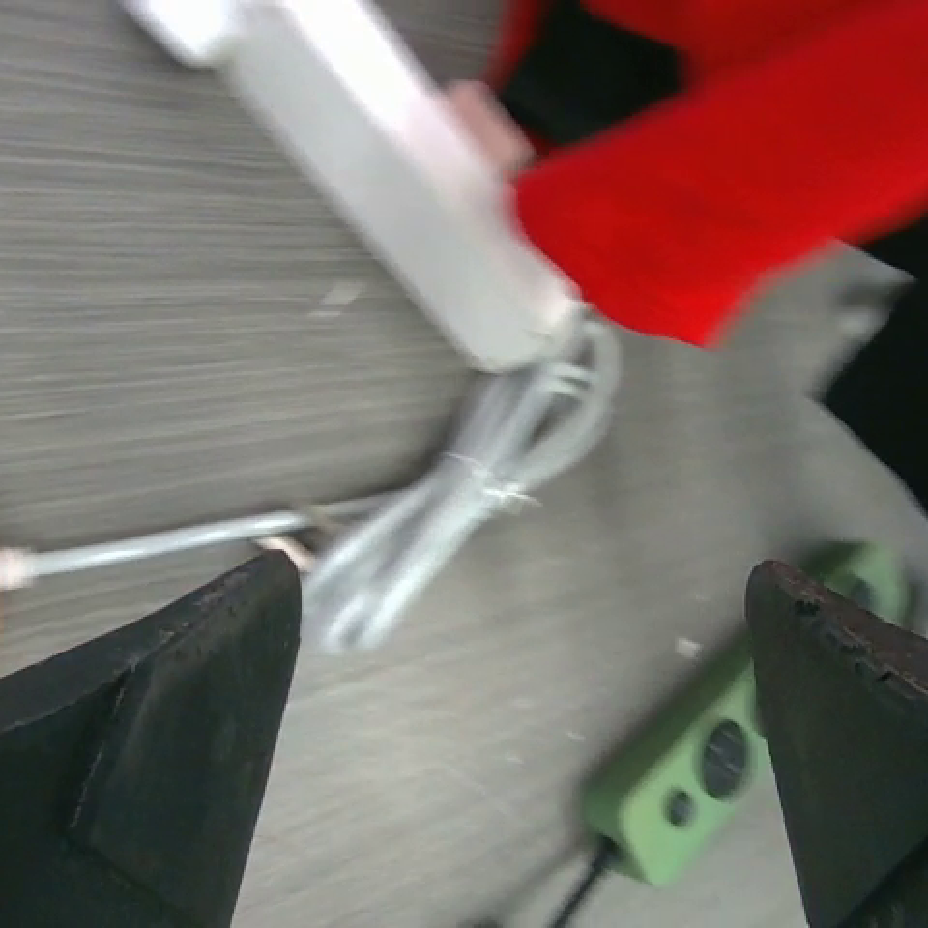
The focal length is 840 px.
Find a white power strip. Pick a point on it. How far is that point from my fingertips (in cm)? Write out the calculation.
Where the fingertips would meet: pixel (519, 570), depth ≈ 14.9 cm
White power strip: pixel (319, 68), depth ≈ 28.8 cm
Ahead = object depth − fingertip depth = 28.8 − 14.9 = 13.9 cm
Right of the fingertips ≈ -7.1 cm
Down from the fingertips ≈ -15.7 cm
Straight-line distance = √(ahead² + right² + down²) = √(13.9² + (-7.1)² + (-15.7)²) = 22.1 cm
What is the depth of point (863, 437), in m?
0.323
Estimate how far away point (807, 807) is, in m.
0.114
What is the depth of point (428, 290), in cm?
34.2
